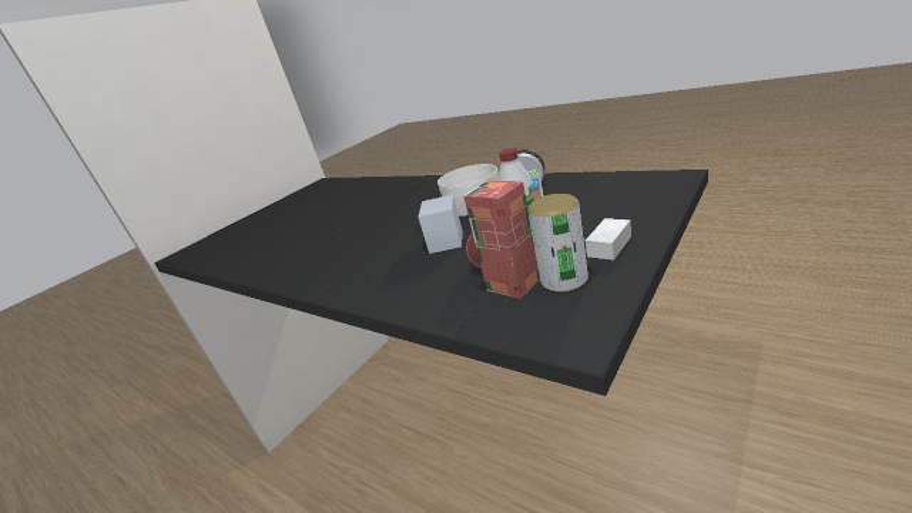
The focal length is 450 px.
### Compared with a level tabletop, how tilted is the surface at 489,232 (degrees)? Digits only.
90

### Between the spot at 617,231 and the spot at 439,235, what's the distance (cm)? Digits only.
30.5

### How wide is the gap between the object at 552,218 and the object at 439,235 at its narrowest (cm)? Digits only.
20.1

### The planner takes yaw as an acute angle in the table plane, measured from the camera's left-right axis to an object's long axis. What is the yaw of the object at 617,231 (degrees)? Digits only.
52

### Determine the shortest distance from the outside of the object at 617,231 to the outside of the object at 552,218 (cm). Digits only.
3.6

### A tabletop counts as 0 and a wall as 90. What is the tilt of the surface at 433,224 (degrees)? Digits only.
90

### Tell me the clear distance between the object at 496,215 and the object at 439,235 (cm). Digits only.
14.5

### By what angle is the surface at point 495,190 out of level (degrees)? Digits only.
1

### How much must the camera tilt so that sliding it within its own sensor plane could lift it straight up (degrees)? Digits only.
26

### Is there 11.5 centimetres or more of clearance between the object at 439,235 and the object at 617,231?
Yes

